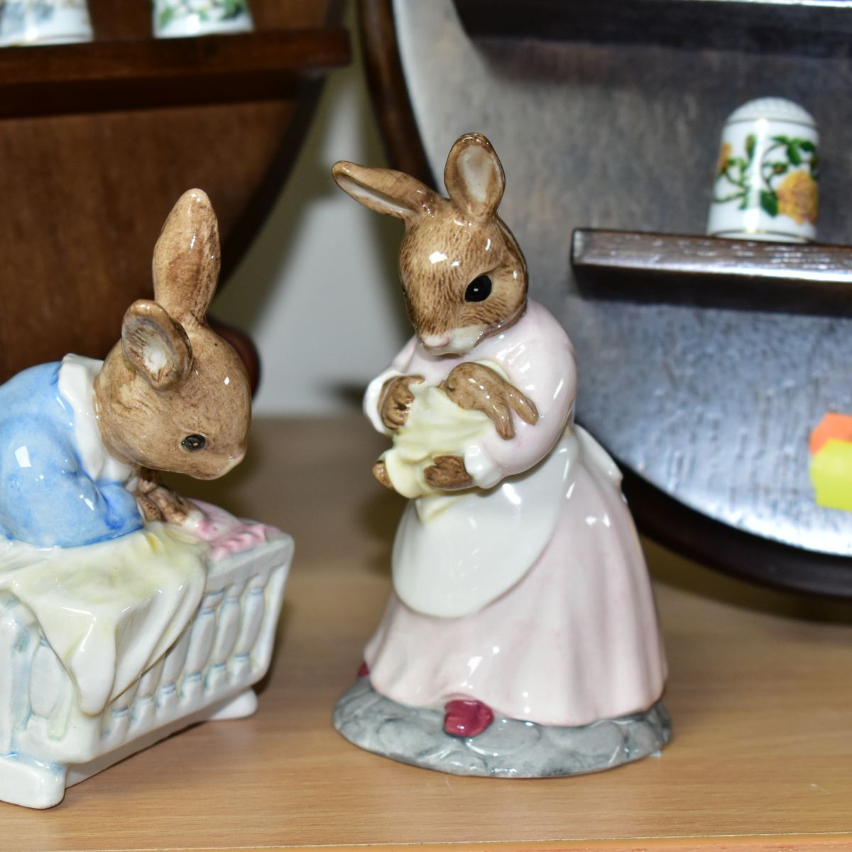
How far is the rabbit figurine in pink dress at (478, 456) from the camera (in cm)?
52.2
